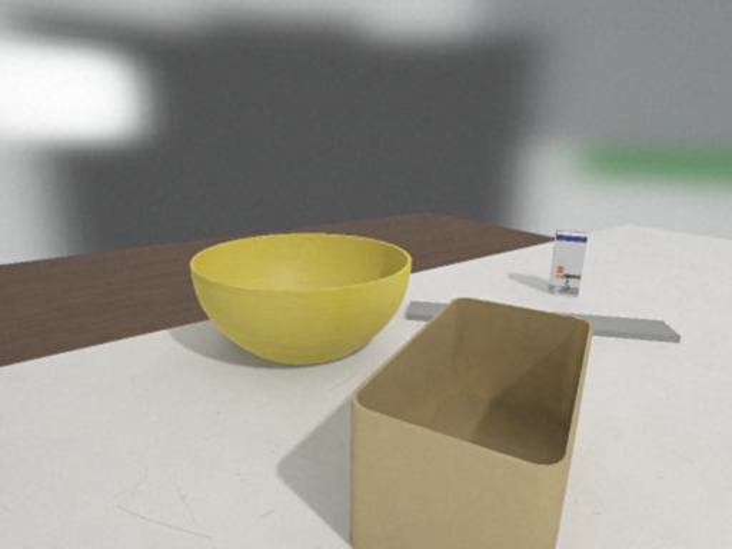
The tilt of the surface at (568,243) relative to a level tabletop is 90 degrees.
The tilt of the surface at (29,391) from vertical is 90 degrees.
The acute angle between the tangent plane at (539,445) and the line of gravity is 90 degrees.
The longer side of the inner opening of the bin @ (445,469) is 13.3 centimeters.
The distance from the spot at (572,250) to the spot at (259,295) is 33.5 centimeters.
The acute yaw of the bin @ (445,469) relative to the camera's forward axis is 28 degrees.
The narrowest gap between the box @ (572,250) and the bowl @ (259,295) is 18.7 centimeters.
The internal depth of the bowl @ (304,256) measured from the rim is 6.6 centimeters.
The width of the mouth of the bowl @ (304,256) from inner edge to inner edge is 15.9 centimeters.
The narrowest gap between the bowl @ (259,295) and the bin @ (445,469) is 4.8 centimeters.
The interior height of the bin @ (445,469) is 6.4 centimeters.
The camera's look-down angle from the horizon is 17 degrees.
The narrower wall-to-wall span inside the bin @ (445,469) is 7.3 centimeters.
